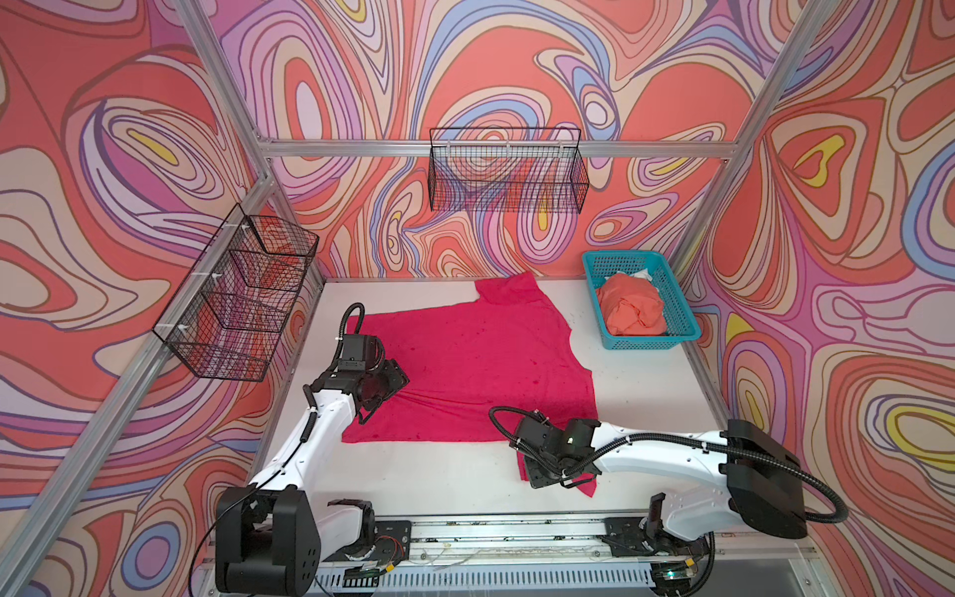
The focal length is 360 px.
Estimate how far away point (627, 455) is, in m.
0.522
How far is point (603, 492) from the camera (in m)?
0.818
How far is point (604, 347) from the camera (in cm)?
106.9
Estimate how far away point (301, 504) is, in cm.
40.5
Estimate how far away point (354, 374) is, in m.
0.610
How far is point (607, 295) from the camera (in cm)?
114.3
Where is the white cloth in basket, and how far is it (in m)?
(646, 277), 1.201 m
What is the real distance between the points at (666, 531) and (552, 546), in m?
0.231
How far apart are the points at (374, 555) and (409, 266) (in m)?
0.828
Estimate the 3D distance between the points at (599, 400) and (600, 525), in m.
0.297
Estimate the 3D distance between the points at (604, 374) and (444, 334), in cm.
47.1
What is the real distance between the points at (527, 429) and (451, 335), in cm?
50.0
